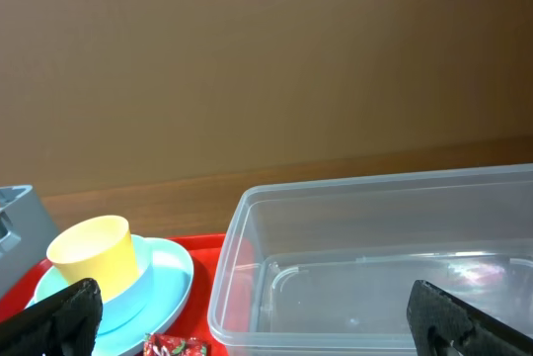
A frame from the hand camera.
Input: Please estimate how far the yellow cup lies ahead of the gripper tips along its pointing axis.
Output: Approx. 182 millimeters.
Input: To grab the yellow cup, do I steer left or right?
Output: Left.
